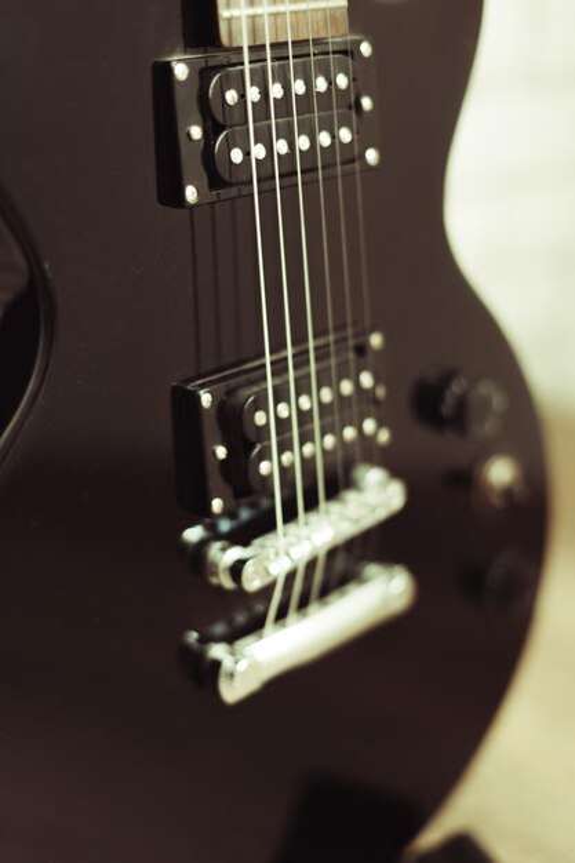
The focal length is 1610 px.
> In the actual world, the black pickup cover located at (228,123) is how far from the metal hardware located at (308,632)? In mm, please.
210 mm
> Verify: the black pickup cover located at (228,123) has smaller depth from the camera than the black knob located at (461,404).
yep
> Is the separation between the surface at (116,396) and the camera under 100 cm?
yep
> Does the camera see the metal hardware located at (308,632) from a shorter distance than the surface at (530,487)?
yep
